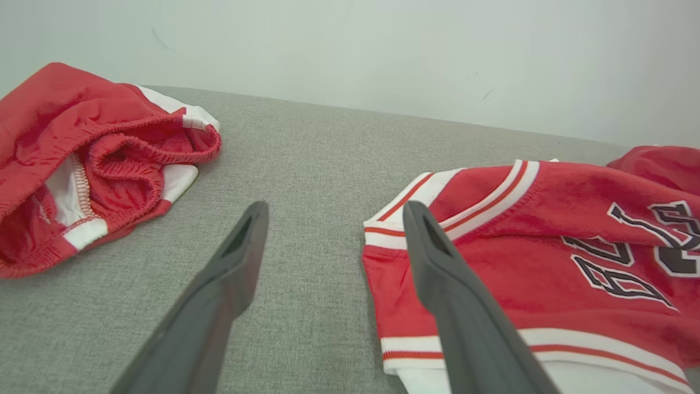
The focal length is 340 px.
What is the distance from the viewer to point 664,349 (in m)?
0.174

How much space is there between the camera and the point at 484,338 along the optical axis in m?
0.067

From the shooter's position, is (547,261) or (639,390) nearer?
(639,390)

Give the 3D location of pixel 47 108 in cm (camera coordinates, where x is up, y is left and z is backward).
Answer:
(5.3, 18.2, -18.5)

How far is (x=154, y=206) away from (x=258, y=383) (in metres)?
0.120

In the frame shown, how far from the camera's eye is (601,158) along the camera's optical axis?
1.269 ft

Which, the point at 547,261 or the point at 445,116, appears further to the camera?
the point at 445,116

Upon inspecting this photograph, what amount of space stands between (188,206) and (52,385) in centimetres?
11.1

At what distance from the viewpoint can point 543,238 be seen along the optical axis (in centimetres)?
22.6

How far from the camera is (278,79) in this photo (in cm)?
54.0

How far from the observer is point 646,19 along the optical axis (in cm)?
52.6

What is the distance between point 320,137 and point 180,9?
0.354 metres

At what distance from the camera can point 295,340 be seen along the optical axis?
161 mm

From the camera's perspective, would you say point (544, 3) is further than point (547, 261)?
Yes

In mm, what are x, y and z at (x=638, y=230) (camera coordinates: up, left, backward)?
(-21, -183, -220)

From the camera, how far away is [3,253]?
143 millimetres

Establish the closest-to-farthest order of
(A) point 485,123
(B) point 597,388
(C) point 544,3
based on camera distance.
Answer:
(B) point 597,388 < (C) point 544,3 < (A) point 485,123

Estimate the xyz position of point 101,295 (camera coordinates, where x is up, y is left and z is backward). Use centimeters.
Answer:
(-4.9, 12.3, -16.0)

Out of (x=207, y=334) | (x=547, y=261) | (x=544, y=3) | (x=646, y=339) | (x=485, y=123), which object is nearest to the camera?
(x=207, y=334)

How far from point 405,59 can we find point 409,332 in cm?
47.5

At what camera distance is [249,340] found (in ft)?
0.515

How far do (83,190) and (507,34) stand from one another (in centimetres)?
58.6

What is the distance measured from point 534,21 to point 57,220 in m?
0.633
